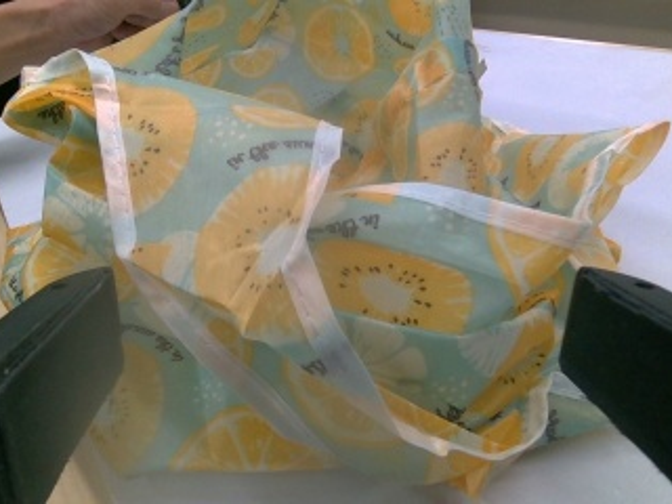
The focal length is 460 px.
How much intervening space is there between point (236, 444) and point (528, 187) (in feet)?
0.54

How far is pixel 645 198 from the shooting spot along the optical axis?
0.26m

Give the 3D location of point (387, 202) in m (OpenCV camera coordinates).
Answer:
(0.014, -0.014, 0.128)

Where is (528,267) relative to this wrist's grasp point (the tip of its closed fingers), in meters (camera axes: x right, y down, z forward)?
(0.055, -0.002, 0.022)

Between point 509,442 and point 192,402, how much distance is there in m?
0.10

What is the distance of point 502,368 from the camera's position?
0.14 meters

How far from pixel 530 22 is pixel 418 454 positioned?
166.7 cm

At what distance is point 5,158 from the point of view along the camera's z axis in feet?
1.36

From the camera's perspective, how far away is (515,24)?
4.958 ft

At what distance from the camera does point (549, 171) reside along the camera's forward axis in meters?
0.20

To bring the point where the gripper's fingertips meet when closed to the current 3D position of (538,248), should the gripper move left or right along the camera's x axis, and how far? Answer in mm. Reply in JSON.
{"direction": "right", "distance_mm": 58}

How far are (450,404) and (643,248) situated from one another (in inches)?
5.80

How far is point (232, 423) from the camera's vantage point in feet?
0.50

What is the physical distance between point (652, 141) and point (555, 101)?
0.22 meters

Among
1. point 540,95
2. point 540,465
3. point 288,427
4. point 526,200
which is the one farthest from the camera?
point 540,95

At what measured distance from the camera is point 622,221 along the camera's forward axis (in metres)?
0.24

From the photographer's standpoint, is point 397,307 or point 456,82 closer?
point 397,307

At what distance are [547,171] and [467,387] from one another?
11.2cm

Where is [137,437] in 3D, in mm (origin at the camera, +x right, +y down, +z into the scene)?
(-69, 65, 153)

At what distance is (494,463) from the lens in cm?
14.0

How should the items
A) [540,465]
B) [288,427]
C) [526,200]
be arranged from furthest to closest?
[526,200] → [540,465] → [288,427]

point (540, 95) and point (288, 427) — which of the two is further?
point (540, 95)

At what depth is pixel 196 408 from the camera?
152 mm

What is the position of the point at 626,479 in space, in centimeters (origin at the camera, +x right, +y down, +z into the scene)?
(9.2, 7.2, 15.2)

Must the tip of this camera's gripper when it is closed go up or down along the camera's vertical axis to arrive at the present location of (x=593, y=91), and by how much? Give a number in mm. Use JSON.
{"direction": "up", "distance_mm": 130}

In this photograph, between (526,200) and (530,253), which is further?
(526,200)

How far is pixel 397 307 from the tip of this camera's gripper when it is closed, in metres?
0.03
